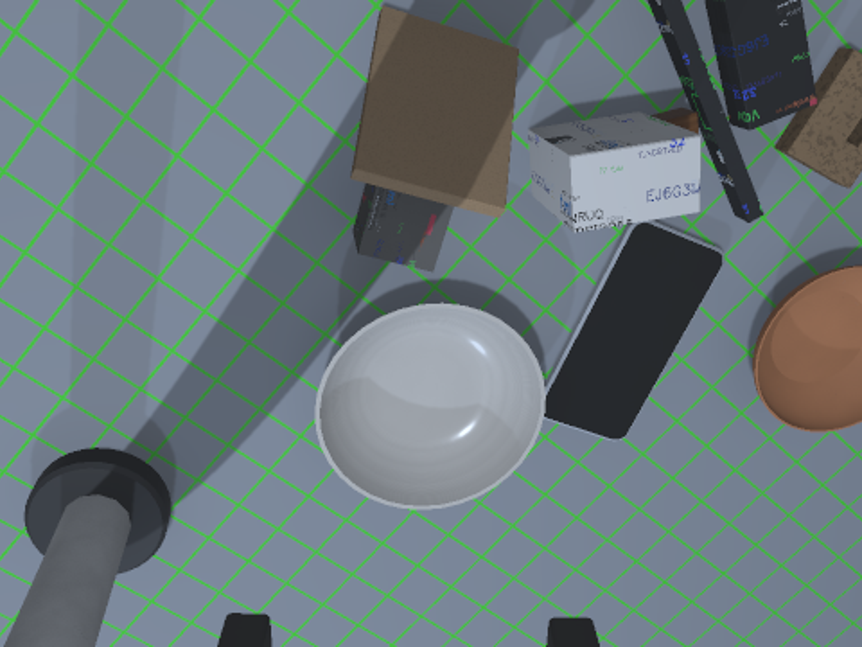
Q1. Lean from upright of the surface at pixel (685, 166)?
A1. About 90°

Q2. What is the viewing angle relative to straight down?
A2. About 24°

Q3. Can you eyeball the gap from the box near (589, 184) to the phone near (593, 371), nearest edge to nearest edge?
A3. About 0.025 metres

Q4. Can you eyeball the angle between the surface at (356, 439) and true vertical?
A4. About 51°

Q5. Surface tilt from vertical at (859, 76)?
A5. About 90°

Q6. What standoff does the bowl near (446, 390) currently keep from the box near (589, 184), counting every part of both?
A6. About 0.071 metres

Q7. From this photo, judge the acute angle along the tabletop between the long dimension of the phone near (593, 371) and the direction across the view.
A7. About 67°

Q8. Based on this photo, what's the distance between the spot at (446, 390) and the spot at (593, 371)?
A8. About 0.100 metres

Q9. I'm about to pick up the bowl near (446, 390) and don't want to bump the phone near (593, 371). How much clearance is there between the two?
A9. About 0.019 metres

